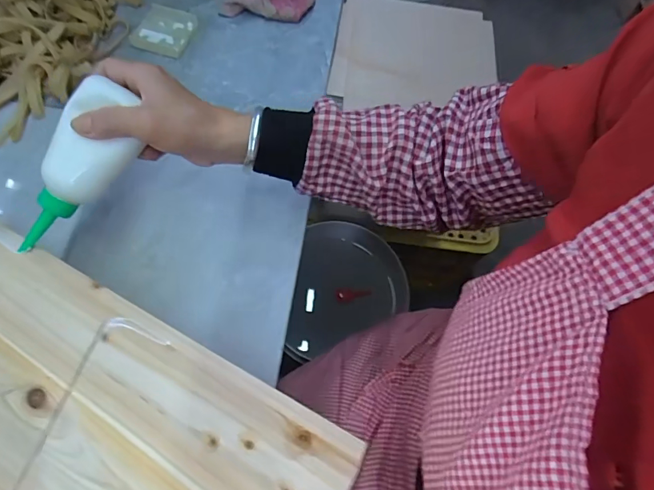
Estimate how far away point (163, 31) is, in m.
0.562
